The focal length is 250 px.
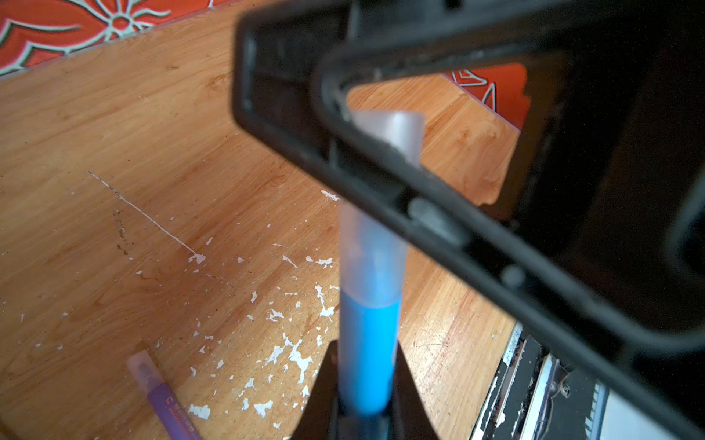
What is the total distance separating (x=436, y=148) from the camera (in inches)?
17.12

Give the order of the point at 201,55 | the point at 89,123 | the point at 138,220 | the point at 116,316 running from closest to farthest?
the point at 116,316 → the point at 138,220 → the point at 89,123 → the point at 201,55

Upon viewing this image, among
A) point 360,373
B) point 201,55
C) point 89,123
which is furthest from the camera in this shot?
point 201,55

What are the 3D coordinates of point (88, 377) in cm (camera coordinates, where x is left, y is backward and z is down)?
(24.8, -22.7, 14.2)

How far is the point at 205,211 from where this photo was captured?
310 mm

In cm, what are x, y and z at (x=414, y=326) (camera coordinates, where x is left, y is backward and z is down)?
(-6.8, -30.2, 13.1)

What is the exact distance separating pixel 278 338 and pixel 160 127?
1.039 feet

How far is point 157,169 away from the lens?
32.0 cm

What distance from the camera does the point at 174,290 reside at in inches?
10.58

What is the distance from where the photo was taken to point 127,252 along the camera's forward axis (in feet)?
0.902

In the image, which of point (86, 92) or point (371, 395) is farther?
point (86, 92)

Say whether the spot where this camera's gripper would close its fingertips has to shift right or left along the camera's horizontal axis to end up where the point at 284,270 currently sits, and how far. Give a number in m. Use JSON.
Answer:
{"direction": "left", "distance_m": 0.090}

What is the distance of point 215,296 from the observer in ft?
0.899

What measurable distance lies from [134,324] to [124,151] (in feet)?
0.687

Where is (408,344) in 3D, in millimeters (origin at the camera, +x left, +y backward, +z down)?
(-59, -293, 148)

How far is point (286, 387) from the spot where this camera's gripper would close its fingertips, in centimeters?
21.1

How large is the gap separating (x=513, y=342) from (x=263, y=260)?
0.333 meters

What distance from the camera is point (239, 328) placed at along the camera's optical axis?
0.872 ft

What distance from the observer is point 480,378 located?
0.961ft

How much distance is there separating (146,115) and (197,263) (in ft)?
0.742

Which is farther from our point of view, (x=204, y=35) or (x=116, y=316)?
(x=204, y=35)

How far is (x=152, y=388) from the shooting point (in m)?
0.224

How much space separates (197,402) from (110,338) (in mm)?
104

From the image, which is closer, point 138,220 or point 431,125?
point 138,220

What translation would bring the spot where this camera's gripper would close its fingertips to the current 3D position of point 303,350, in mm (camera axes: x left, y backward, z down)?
(59, -175, 91)

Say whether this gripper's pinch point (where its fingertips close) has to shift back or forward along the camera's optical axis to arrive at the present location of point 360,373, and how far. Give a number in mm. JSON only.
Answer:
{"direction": "back", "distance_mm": 33}

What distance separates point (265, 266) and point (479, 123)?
0.455 meters
